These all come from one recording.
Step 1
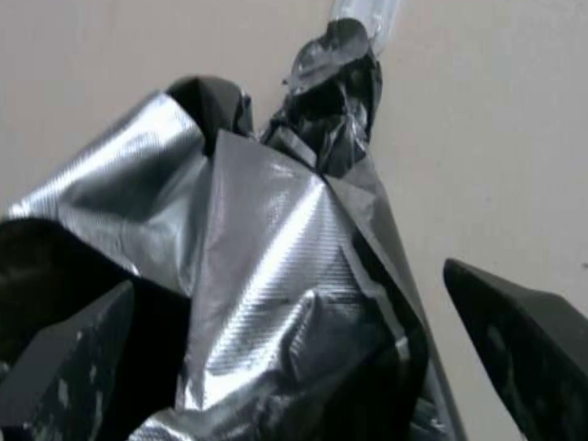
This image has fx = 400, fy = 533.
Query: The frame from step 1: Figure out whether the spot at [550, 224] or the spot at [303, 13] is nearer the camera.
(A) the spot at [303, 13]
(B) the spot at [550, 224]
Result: B
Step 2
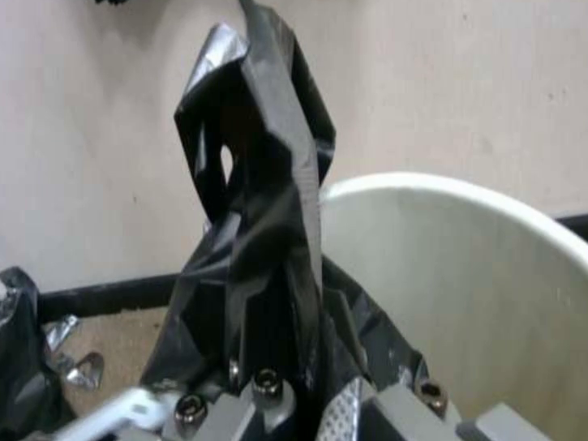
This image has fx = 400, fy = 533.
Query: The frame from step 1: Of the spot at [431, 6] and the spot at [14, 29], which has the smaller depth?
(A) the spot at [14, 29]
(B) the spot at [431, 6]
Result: B
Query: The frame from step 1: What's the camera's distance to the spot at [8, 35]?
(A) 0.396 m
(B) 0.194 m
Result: A
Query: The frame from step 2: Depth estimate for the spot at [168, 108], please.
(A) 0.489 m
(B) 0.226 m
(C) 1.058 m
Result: A
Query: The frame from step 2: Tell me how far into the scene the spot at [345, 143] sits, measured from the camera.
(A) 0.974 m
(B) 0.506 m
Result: B
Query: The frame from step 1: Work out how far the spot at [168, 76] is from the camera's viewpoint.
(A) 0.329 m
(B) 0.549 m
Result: A
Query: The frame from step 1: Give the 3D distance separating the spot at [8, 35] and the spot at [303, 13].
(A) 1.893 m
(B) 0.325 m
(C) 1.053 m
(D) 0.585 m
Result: B
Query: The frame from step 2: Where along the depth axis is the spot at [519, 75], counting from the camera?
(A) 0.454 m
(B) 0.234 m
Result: A
